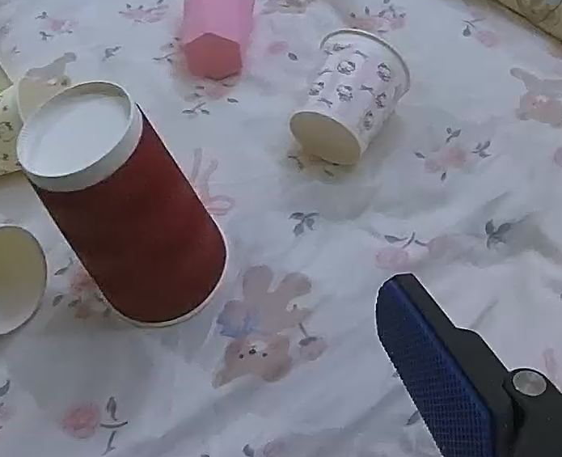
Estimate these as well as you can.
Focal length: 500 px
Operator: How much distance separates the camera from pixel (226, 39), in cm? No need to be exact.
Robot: 37
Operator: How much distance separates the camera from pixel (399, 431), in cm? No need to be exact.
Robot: 24
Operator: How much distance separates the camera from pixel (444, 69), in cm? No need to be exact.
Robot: 37
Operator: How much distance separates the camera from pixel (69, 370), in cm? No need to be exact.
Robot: 27
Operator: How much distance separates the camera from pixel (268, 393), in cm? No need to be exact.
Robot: 25
